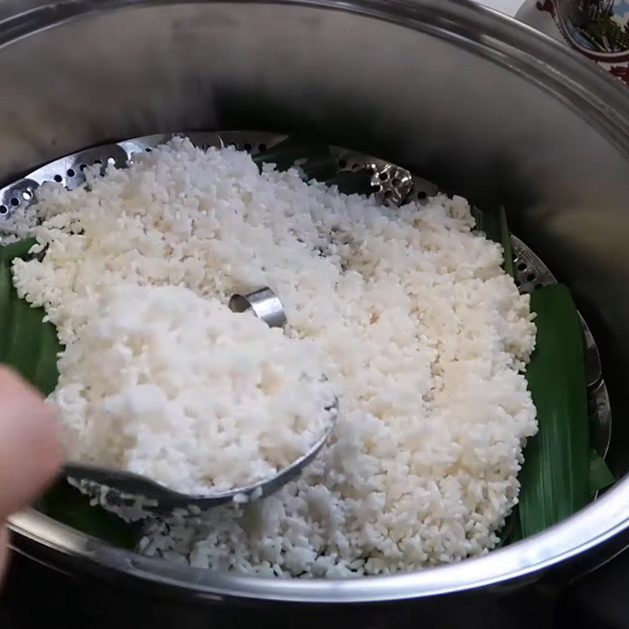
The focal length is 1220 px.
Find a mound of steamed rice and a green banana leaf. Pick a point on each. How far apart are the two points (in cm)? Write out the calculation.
Mound of steamed rice: at (363, 328), depth ≈ 46.9 cm
Green banana leaf: at (557, 416), depth ≈ 45.6 cm
Difference in the image plane ≈ 7.9 cm
Depth difference = 46.9 - 45.6 = 1.3 cm
Distance = √(difference in the image plane² + depth difference²) = √(7.9² + 1.3²) = 8.0 cm
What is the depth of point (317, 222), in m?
0.505
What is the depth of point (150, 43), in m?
0.499
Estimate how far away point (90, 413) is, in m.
0.398
